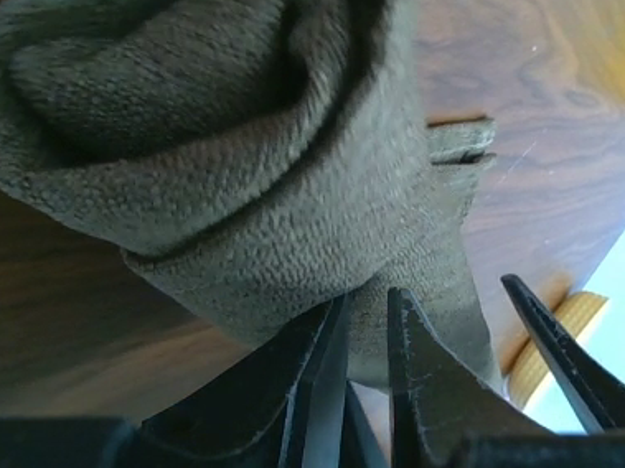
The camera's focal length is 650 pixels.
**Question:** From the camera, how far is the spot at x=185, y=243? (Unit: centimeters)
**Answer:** Close to 11 centimeters.

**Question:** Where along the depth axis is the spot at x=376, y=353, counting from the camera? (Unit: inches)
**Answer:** It's roughly 6 inches from the lens.

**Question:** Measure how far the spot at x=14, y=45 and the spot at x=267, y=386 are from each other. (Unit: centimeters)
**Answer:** That's roughly 5 centimeters.

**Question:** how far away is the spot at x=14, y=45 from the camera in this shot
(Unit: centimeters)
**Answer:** Roughly 8 centimeters from the viewpoint.

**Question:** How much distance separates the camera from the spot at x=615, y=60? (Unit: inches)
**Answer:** I'd estimate 10 inches.

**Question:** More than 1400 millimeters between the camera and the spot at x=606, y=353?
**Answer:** no

